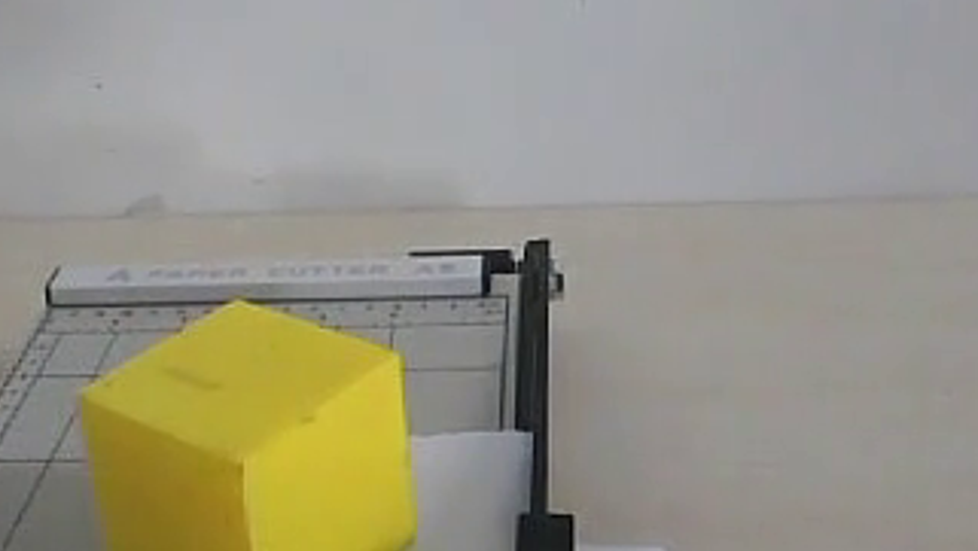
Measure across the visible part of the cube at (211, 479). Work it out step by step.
Physical size ≈ 8.3 cm
Endpoints: (95, 491), (411, 459)
Size in pixels = √((411 - 95)² + (491 - 459)²) = 318 px
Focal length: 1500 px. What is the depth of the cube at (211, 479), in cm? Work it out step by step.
Depth = focal length × physical size / size in pixels = 1500 × 8.3 / 318 = 39.2 cm
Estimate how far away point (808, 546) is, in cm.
46.1
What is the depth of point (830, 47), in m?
0.644
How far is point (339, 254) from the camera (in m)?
0.668
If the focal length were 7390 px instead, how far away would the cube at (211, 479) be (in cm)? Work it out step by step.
Depth = focal length × physical size / size in pixels = 7390 × 8.3 / 318 = 192.9 cm
